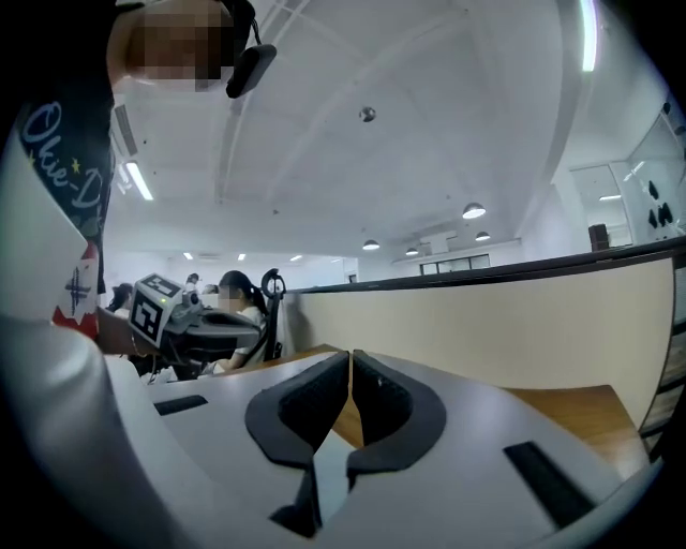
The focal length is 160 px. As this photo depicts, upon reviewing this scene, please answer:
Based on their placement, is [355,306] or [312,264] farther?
[312,264]

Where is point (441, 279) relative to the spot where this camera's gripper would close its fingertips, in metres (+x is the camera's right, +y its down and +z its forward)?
(0.242, -0.037, 0.280)

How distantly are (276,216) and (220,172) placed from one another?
66.42 inches

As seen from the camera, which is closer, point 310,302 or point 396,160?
point 310,302

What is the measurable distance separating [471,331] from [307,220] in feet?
14.759

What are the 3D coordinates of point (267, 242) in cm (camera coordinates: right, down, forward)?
(-211.4, -77.4, 383.4)

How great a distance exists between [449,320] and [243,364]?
35.14 inches

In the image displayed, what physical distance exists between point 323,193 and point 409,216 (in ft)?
8.672

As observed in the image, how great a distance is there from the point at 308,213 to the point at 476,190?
14.347ft

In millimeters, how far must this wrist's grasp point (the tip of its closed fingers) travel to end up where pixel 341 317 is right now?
567

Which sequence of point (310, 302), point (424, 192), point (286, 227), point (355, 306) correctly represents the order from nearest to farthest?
1. point (355, 306)
2. point (310, 302)
3. point (424, 192)
4. point (286, 227)

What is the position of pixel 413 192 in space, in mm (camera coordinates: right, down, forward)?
(1525, -1957, 3547)

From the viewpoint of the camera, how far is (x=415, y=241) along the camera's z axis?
5874 mm

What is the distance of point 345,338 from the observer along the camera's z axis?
2.085ft

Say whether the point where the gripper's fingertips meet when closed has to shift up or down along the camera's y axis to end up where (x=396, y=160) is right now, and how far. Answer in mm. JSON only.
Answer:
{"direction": "up", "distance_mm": 2211}

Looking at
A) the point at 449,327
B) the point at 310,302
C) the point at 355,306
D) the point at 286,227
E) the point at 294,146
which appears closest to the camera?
the point at 449,327

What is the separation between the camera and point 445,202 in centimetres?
373.1

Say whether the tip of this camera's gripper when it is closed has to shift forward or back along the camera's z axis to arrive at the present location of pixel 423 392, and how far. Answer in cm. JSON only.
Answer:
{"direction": "back", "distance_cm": 4.7}

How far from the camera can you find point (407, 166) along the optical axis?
2.794 m

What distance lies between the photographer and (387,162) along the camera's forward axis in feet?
8.981

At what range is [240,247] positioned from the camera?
3.491m

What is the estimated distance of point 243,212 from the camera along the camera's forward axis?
3368mm

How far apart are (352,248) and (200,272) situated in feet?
14.366

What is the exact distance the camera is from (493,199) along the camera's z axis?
3224mm

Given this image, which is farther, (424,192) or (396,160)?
(424,192)

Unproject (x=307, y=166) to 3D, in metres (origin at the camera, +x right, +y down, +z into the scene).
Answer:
(-0.837, -2.068, 2.760)

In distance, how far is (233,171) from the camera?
244.4 cm
